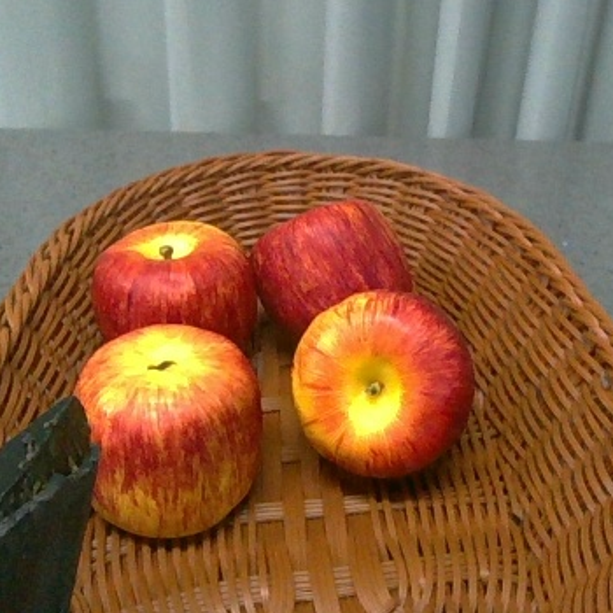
[request] Measure the sideways offset of the red-and-yellow apple at [172, 272] from the jaws.
[reply] left 6.3 cm
[request] Measure the sideways offset of the apple basket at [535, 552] from the jaws.
[reply] right 7.1 cm
[request] Approach-axis distance from fingertips to the apple basket, please.
[reply] 8.2 cm
